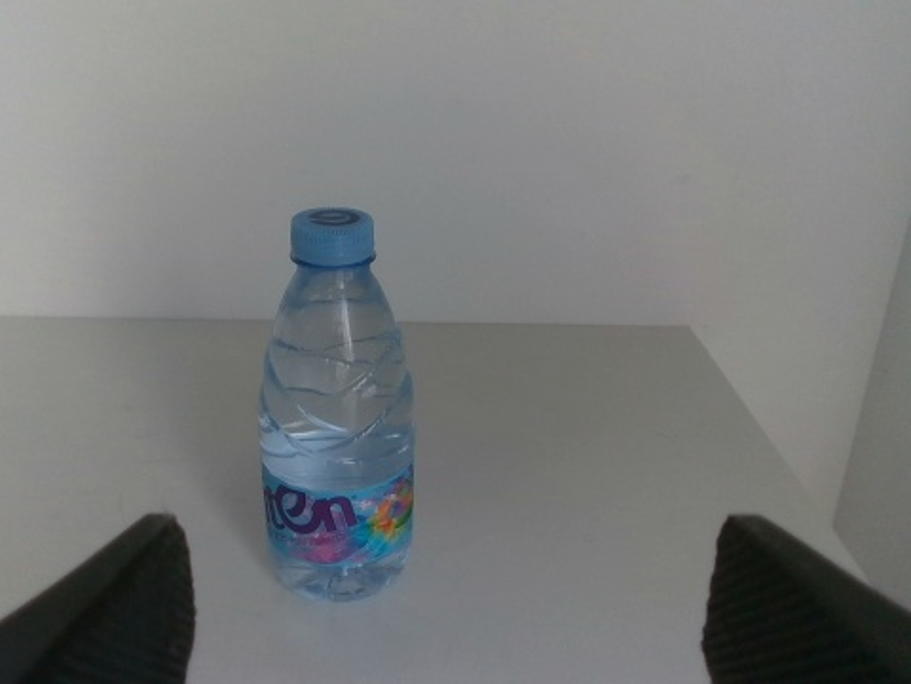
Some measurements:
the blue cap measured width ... 31 millimetres
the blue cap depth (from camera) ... 319 millimetres
